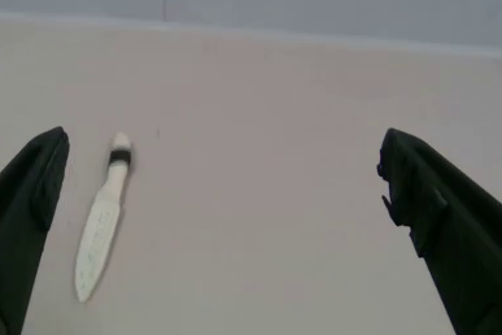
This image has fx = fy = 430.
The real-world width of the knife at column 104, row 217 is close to 2.8 centimetres.
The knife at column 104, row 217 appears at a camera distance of 37.5 centimetres.
